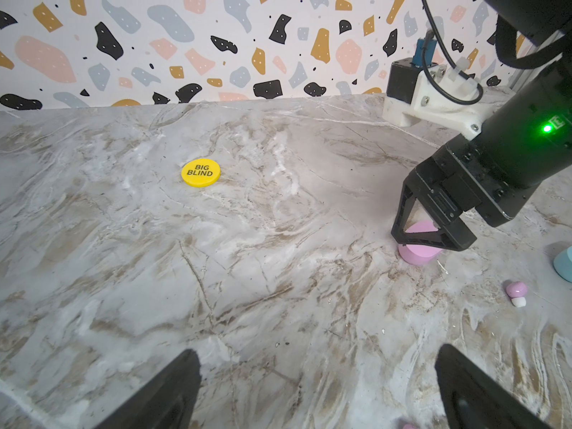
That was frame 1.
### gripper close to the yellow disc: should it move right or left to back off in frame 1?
Right

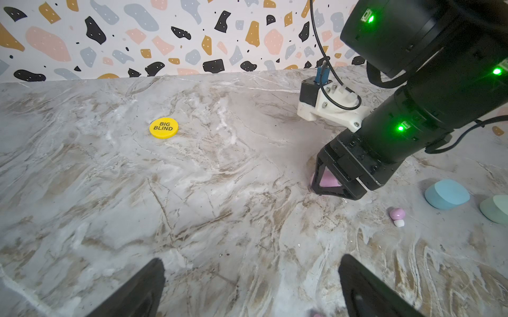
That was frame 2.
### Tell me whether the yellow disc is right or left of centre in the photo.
Left

